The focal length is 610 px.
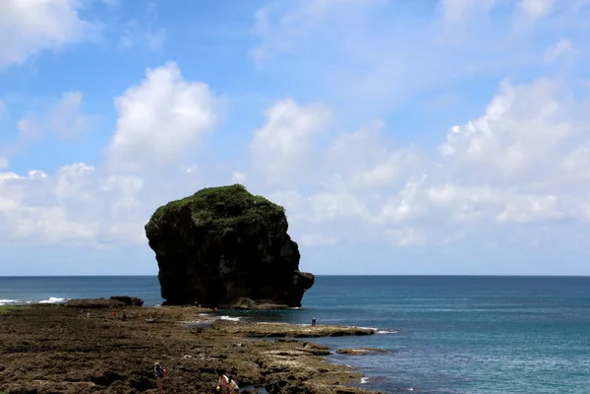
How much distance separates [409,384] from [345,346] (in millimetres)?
18081

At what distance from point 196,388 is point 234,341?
23954mm

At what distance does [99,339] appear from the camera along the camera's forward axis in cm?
5288

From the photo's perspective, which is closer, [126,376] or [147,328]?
[126,376]

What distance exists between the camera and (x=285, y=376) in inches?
1620

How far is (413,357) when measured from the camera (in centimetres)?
5600

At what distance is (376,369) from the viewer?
47875 mm

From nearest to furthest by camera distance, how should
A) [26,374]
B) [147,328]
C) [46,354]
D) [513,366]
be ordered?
[26,374] < [46,354] < [513,366] < [147,328]

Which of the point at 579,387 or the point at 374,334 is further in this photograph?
the point at 374,334

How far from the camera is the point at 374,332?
74188mm

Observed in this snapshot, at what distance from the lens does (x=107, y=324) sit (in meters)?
68.8

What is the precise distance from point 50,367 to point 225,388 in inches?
432

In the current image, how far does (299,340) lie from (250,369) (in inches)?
861

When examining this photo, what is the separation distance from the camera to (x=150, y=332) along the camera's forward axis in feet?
210

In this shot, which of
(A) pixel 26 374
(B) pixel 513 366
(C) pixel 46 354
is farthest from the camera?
(B) pixel 513 366

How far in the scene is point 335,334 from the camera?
69.9 meters

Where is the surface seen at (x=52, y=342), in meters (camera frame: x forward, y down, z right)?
(48.25, 11.41, -19.06)

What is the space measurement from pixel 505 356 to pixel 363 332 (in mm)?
18412

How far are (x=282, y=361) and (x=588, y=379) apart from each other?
2374 cm

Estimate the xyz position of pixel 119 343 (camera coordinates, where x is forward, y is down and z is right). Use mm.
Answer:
(50812, 12095, -14538)

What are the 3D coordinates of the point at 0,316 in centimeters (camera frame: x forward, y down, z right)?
(7100, 1383, -3409)

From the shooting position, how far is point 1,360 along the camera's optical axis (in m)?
38.5

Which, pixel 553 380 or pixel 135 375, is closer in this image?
pixel 135 375
